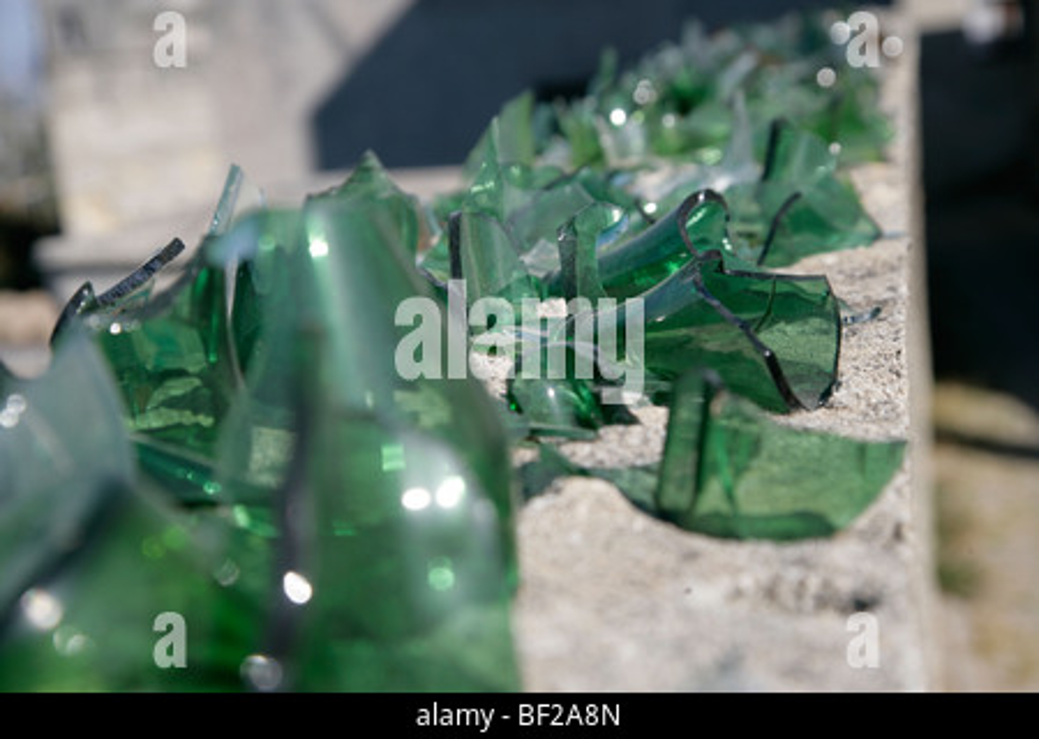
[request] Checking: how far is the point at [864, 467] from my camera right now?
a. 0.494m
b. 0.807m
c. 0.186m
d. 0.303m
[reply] a
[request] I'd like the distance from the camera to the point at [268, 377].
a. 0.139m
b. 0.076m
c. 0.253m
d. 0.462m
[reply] d
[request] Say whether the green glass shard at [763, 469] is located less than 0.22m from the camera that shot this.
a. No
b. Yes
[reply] a
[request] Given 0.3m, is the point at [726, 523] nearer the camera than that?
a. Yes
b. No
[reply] b
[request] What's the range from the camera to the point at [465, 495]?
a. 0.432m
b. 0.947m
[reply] a
